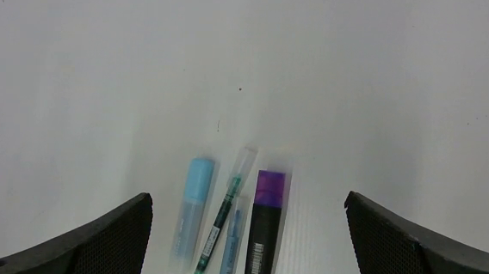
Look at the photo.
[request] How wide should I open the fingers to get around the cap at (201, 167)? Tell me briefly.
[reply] Approximately 2.4 cm.
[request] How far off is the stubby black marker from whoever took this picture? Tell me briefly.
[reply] About 30.8 cm from the camera.
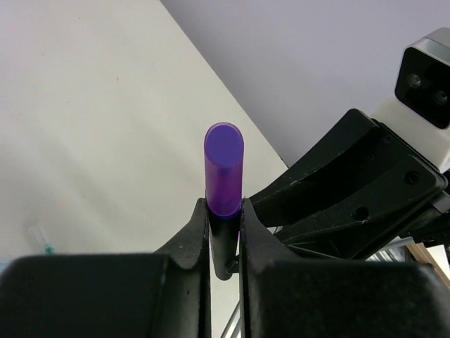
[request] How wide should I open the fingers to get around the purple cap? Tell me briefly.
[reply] Approximately 1.5 cm.
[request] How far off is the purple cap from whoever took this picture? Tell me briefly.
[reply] About 11.0 cm from the camera.
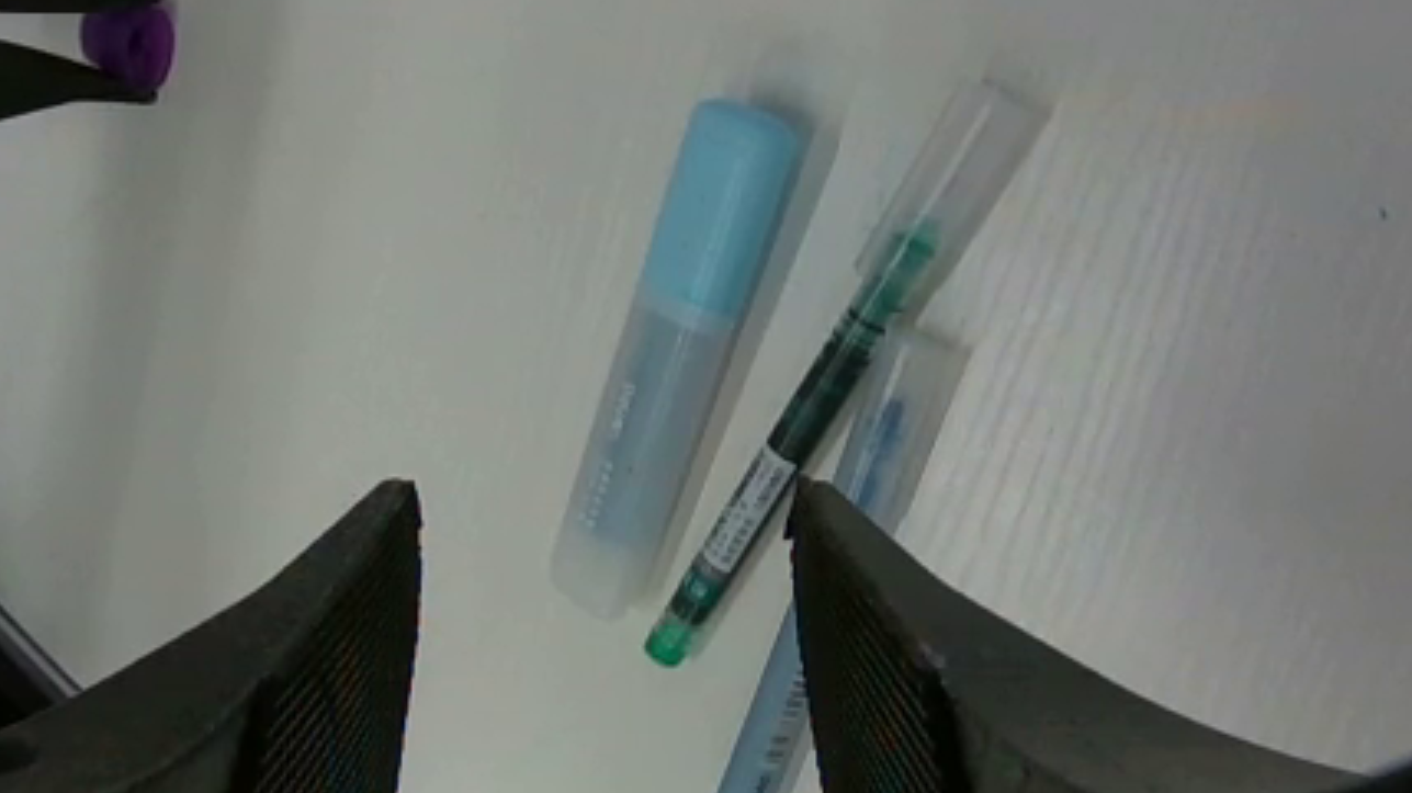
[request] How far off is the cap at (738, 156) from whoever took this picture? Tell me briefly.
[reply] About 25.6 cm from the camera.
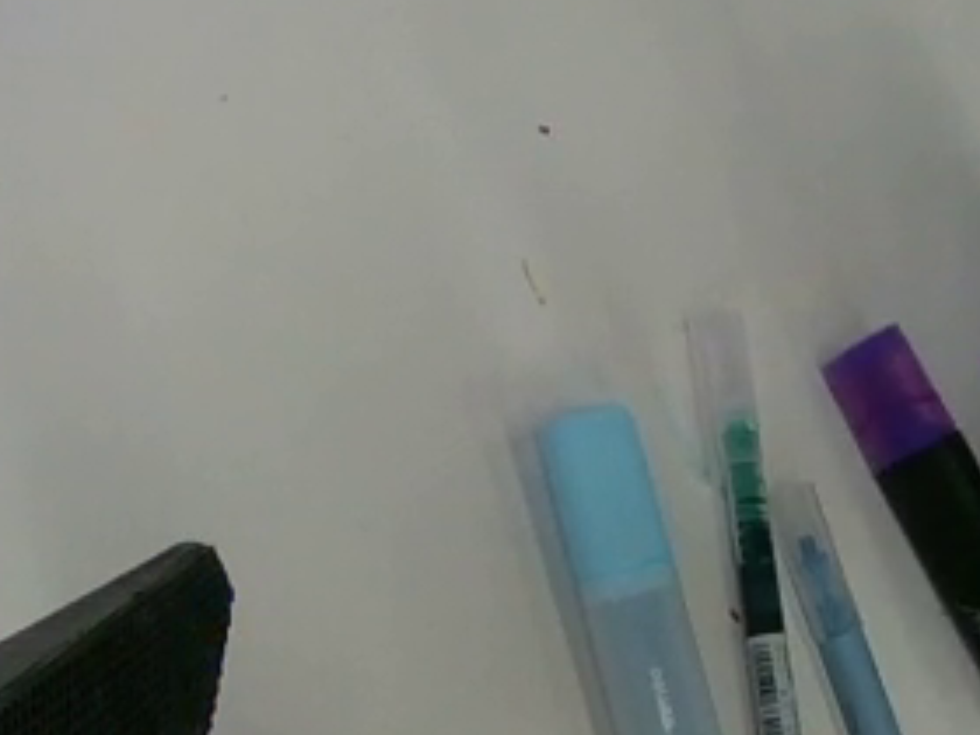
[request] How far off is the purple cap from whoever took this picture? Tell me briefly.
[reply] About 35.7 cm from the camera.
